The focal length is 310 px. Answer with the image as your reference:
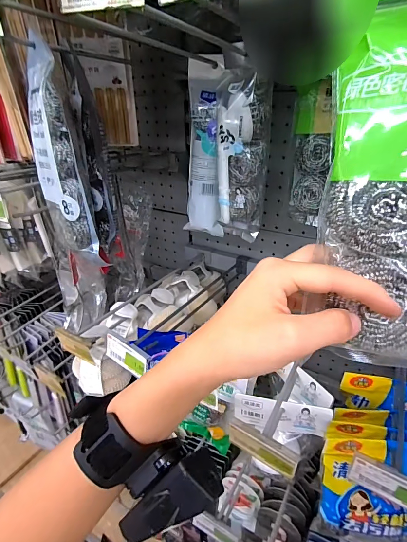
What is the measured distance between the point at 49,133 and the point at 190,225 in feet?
0.943

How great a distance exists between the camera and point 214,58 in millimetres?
480

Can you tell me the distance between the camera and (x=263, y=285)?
0.180m

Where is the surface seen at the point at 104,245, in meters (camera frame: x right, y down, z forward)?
(-0.151, -0.039, 0.474)

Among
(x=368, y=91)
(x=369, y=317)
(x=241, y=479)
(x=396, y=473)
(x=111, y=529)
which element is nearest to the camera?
(x=368, y=91)

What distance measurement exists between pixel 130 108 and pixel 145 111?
0.192 meters

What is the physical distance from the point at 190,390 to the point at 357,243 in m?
0.131

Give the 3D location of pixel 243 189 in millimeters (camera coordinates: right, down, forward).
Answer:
(60, -122, 466)

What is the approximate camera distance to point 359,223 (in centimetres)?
17.6

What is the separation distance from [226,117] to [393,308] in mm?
351

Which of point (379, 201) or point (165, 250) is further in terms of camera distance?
point (165, 250)

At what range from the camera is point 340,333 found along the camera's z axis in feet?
0.552

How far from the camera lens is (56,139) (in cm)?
36.2

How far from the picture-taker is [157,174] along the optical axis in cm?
80.5

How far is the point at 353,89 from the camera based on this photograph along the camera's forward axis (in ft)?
0.547

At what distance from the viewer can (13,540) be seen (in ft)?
0.615

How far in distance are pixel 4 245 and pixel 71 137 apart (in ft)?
1.506

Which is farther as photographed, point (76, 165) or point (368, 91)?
point (76, 165)

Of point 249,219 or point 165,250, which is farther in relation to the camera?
point 165,250

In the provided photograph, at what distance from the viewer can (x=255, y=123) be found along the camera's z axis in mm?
426

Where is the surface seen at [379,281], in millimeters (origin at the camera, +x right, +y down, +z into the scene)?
(104, 6, 182)

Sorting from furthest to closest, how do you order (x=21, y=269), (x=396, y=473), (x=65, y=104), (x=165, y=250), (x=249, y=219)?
(x=165, y=250), (x=21, y=269), (x=249, y=219), (x=65, y=104), (x=396, y=473)

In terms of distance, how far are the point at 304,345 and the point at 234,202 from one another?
35.3 centimetres
